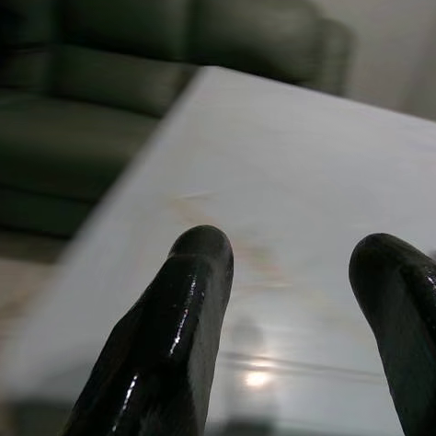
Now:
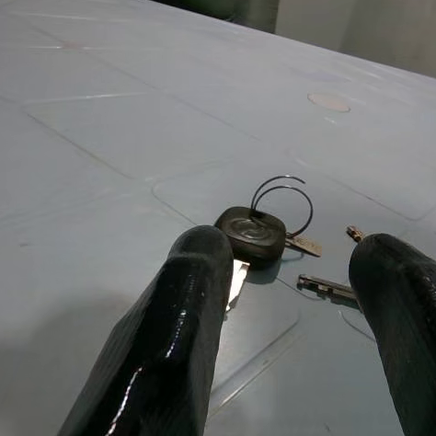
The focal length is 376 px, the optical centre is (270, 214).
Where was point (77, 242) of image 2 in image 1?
hidden
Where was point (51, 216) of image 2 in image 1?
[339, 254]
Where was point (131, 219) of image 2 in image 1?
hidden
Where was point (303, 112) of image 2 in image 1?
[424, 181]
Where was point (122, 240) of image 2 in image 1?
hidden
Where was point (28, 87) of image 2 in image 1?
[267, 171]
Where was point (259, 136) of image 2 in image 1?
[407, 202]
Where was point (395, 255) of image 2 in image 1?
on the gripper
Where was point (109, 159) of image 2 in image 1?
[340, 220]
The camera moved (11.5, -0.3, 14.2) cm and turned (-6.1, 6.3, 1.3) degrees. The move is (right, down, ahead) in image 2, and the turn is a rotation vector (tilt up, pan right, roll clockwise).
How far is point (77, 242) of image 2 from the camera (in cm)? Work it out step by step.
In image 1: hidden, so can't triangulate
Estimated depth ~ 15.0 cm
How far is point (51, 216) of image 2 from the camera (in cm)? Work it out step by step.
In image 1: (339, 254)
Lens distortion: small
Corrected for the turn = (339, 254) rotated by (6.1, -6.3, -1.3) degrees = (297, 212)
Disparity in x = 297 - 51 = 246 px
Pixels from centre = 297 - 270 = 27 px
Depth = (focal length * move right - pixels from centre * move ahead) / disparity = (376 * 11.5 - 27 * 14.2) / 246 = (4324 - 383.4) / 246 = 3940.6 / 246 = 16.0 cm
